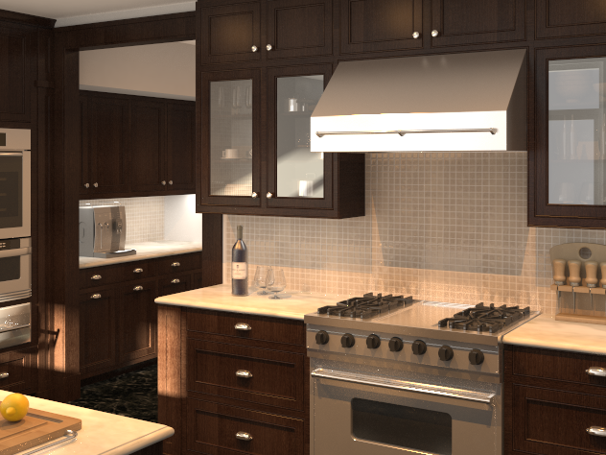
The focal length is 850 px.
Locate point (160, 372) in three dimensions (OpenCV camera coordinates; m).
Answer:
(-0.75, 0.76, 4.51)

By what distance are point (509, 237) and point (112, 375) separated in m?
3.50

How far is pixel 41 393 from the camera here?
5660 millimetres

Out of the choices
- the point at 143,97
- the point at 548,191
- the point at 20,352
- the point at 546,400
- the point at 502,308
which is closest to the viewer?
the point at 546,400

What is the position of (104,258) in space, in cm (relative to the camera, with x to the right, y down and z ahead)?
(-147, 23, 624)

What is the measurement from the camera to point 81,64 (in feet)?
18.9

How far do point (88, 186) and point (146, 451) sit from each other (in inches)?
170

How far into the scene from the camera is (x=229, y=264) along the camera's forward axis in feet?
16.4

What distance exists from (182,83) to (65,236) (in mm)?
1768

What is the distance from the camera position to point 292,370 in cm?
412

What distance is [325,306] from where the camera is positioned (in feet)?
13.3

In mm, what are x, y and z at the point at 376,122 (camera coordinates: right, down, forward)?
(330, -475, 3811)

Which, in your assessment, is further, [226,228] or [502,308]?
[226,228]

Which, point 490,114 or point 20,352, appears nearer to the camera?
point 490,114

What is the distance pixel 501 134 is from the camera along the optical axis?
11.6 ft

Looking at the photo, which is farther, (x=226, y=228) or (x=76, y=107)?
(x=76, y=107)

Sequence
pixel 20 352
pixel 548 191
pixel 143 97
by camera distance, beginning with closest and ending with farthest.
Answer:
pixel 548 191, pixel 20 352, pixel 143 97

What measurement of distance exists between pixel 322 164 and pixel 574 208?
1.25 m

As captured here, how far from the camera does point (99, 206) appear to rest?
645 cm

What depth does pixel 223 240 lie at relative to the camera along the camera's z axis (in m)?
5.01

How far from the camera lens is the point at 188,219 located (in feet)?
25.0

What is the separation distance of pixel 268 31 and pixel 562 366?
2.19 meters

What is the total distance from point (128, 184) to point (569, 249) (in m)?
3.82
